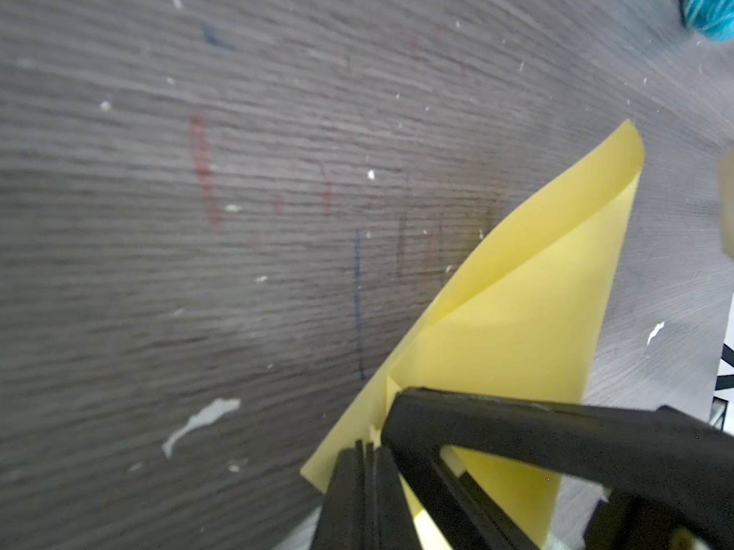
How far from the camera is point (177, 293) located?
6.5 centimetres

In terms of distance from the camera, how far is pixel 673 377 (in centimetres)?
31.0

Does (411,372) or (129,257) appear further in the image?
(411,372)

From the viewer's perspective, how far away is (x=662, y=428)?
69mm

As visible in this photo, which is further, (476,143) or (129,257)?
(476,143)

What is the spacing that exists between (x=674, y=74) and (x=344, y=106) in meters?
0.236

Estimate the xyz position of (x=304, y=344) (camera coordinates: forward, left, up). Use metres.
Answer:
(0.083, 0.015, -0.016)

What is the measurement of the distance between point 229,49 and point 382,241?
5.2 cm

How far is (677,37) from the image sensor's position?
0.660ft

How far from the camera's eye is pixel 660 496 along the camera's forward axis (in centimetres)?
6.2

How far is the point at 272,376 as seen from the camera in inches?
3.12

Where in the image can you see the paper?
(522, 321)

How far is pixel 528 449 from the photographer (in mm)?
75

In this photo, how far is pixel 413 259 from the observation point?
10.1cm

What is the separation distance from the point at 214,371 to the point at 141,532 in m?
0.032

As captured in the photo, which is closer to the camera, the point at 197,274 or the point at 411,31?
the point at 197,274

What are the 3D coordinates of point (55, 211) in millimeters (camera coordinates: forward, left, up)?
(53, 49, 9)

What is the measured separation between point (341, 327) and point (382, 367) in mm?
20
